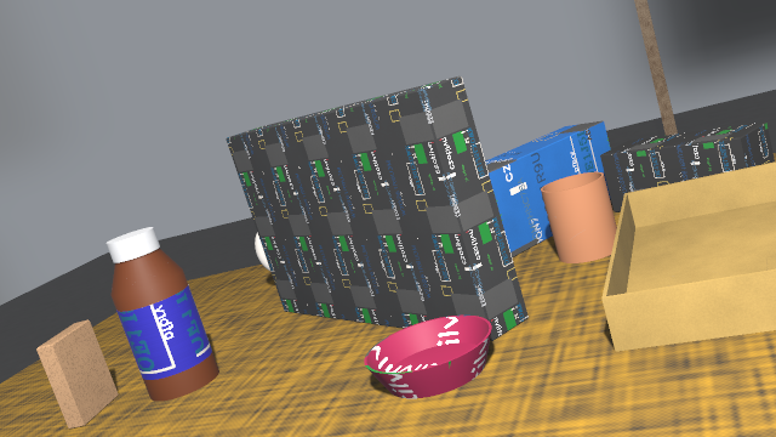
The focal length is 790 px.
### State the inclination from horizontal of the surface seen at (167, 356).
90°.

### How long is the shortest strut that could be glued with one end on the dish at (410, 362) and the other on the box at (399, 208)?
0.2 inches.

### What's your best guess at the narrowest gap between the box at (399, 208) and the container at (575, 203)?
3.2 inches.

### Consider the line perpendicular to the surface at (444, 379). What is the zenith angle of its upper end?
66°.

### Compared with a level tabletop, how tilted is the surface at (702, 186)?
90°.

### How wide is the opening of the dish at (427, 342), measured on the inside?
2.6 inches.

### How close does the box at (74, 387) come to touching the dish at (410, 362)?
8.0 inches.

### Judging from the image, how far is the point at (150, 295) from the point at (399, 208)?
6.5 inches.

